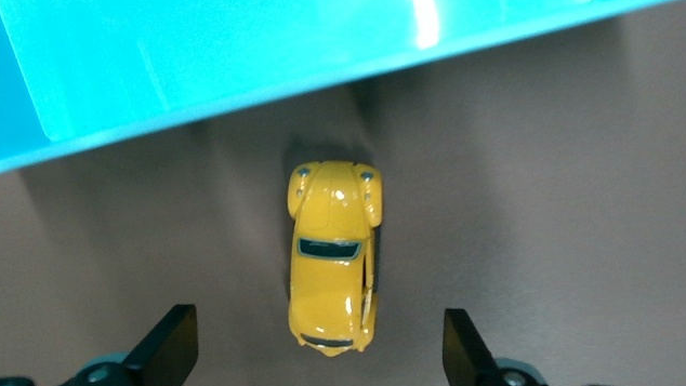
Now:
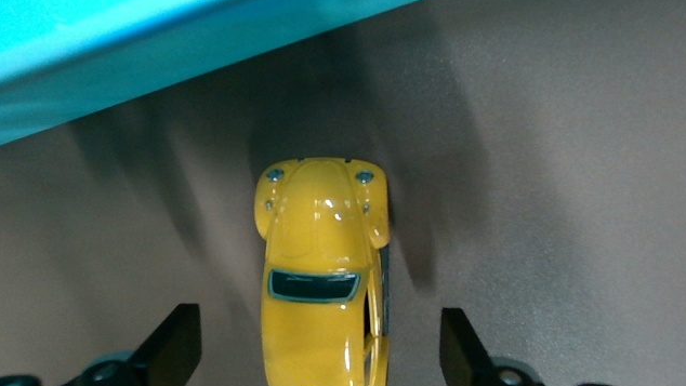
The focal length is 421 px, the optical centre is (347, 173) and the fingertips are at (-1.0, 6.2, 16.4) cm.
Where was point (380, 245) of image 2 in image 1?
[375, 225]
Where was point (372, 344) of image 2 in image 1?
[367, 292]
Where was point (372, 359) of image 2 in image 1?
[365, 305]
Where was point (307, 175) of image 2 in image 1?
[327, 173]
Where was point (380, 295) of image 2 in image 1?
[373, 260]
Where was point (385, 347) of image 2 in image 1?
[375, 300]
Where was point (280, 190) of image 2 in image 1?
[307, 183]
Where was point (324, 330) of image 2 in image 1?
[334, 279]
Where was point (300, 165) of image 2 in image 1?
[321, 166]
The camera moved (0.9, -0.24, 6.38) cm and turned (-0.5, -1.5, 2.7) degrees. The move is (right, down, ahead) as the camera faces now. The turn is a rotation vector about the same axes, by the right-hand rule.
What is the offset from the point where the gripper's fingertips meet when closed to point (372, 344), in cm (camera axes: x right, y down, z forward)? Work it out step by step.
In image 1: (367, 292)
Lens distortion: small
With the camera's turn undone = (367, 292) rotated by (0.5, 1.5, -2.7) degrees = (383, 287)
Parallax in y = 287 - 344 = -57 px
Pixels from centre = 287 - 173 = 114 px
Depth = (focal length * move down - pixels from centre * move ahead) / parallax = (421 * (-0.24) - 114 * 6.38) / (-57) = (-101.04 - 727.32) / (-57) = -828.36 / (-57) = 14.5 cm
Right of the camera = (x - centre x) * depth / focal length = (372 - 347) * 14.5 / 421 = 0.9 cm
Down from the camera = (y - centre y) * depth / focal length = (344 - 173) * 14.5 / 421 = 5.9 cm
Offset = (right, down, depth) - fingertips = (0.9, 5.9, 14.5) - (-1.0, 6.2, 16.4) = (1.9, -0.3, -1.9) cm
Between the fingers? yes
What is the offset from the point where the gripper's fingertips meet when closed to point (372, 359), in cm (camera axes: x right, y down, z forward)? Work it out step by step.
In image 1: (365, 305)
Lens distortion: small
With the camera's turn undone = (365, 305) rotated by (0.5, 1.5, -2.7) degrees = (382, 300)
Parallax in y = 300 - 359 = -59 px
Pixels from centre = 300 - 173 = 127 px
Depth = (focal length * move down - pixels from centre * move ahead) / parallax = (421 * (-0.24) - 127 * 6.38) / (-59) = (-101.04 - 810.26) / (-59) = -911.3 / (-59) = 15.4 cm
Right of the camera = (x - centre x) * depth / focal length = (372 - 347) * 15.4 / 421 = 0.9 cm
Down from the camera = (y - centre y) * depth / focal length = (359 - 173) * 15.4 / 421 = 6.8 cm
Offset = (right, down, depth) - fingertips = (0.9, 6.8, 15.4) - (-1.0, 6.2, 16.4) = (1.9, 0.6, -1.0) cm
Between the fingers? yes
